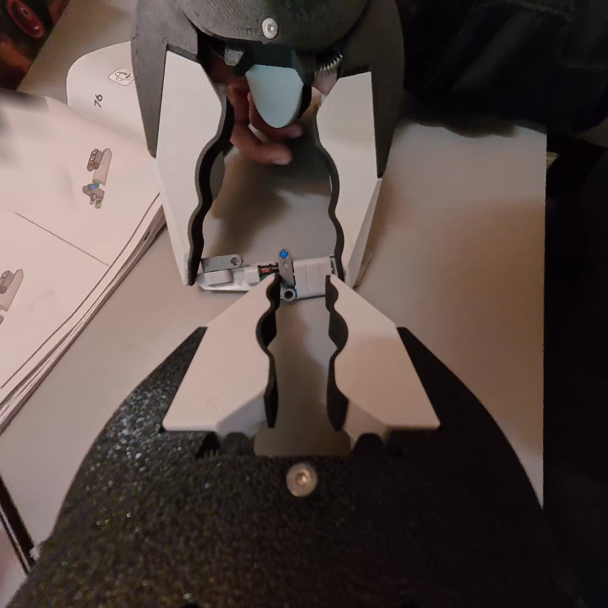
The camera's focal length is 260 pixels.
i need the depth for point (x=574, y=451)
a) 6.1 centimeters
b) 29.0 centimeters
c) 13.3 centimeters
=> c
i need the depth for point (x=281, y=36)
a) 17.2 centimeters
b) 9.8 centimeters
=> b
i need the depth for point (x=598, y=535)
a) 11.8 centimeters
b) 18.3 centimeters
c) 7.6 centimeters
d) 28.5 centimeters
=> a
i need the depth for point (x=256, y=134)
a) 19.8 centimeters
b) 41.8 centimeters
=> a
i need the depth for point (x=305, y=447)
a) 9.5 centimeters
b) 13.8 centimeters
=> b
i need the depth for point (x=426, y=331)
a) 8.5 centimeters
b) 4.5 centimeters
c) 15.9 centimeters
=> c
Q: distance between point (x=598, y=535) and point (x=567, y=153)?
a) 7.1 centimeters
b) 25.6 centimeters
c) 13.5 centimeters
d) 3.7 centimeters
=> b
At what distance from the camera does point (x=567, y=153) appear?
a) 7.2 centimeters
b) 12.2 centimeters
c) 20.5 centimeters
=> c
